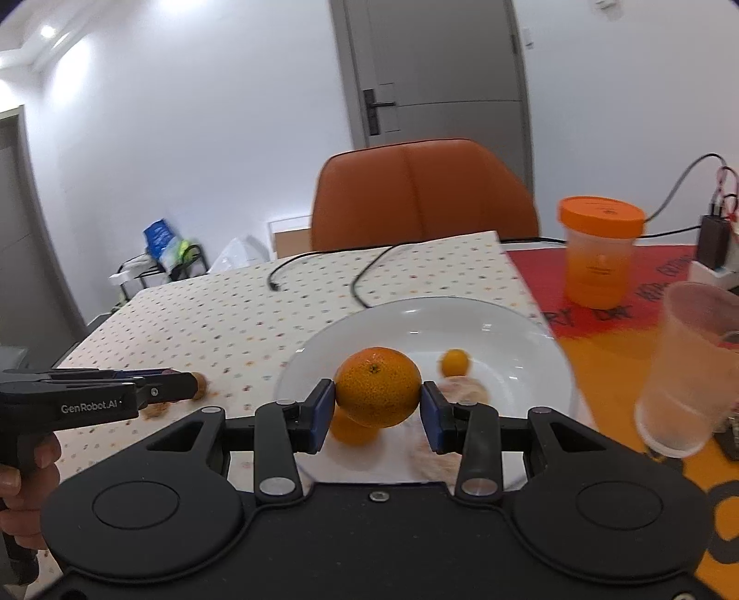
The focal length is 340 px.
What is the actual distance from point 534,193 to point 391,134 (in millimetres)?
781

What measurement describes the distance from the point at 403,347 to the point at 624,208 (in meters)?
0.283

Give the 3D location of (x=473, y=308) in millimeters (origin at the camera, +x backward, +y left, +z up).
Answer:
(-297, -83, -3)

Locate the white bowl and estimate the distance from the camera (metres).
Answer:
(508, 319), 0.274 metres

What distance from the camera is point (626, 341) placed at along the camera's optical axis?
0.275 m

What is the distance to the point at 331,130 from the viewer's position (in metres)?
1.547

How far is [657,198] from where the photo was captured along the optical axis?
0.649 metres

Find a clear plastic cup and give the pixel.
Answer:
(691, 365)

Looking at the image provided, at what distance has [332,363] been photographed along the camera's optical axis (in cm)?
28.1

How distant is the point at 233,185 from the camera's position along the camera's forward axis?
5.569ft

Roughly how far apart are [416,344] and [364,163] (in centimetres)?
48.1

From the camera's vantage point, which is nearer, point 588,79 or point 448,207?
point 448,207

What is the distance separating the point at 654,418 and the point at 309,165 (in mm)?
1753

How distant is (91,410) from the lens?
113mm

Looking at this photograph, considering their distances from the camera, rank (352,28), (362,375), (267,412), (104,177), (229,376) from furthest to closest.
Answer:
(104,177), (352,28), (229,376), (362,375), (267,412)

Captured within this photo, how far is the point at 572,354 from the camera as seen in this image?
0.912ft

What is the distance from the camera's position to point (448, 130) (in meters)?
1.497

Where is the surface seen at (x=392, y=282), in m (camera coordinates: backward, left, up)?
(-0.441, -0.017, 0.030)

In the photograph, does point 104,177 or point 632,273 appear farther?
point 104,177

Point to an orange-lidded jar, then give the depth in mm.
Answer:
(599, 252), 297 mm
